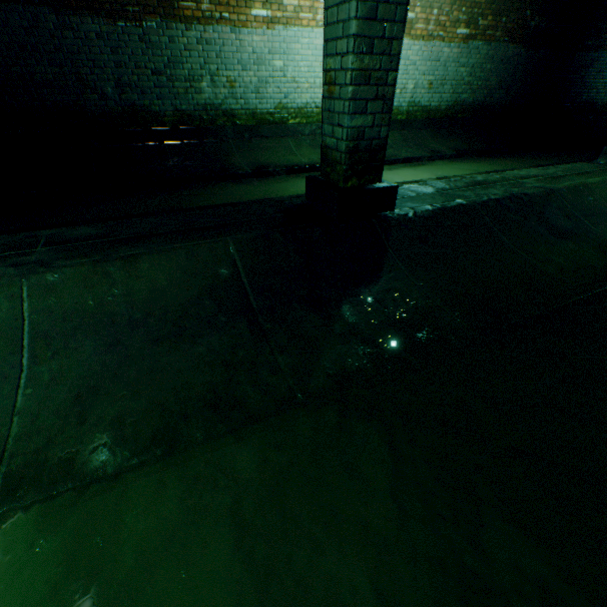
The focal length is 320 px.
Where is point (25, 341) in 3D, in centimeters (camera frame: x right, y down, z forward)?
(-152, 21, 177)

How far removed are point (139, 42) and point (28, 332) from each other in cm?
589

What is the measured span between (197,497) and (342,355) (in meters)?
1.00

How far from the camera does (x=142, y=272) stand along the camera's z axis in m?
2.11

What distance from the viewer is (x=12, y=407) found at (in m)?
1.54

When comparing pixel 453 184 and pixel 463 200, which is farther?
pixel 453 184

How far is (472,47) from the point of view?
25.7 feet

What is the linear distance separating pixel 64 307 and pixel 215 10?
20.5ft

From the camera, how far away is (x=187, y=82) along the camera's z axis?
590 centimetres

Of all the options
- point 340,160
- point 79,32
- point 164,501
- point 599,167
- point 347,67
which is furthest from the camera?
point 79,32

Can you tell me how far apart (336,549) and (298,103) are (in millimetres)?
7723

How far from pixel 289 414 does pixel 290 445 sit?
5.7 inches

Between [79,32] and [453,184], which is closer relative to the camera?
[453,184]

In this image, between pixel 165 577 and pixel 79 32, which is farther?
pixel 79 32

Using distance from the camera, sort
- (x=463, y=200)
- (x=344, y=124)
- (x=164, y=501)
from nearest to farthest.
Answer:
(x=164, y=501) → (x=344, y=124) → (x=463, y=200)

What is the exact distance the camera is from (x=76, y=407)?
1563 millimetres

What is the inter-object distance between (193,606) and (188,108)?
716cm

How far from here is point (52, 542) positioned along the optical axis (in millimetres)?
1239

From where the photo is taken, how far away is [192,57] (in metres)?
5.74

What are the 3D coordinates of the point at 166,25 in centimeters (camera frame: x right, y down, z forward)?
(-231, -469, 537)

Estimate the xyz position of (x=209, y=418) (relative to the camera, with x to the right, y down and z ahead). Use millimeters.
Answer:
(-447, 547, 1540)

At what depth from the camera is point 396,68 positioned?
7.85 ft

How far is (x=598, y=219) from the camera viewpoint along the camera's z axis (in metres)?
3.52
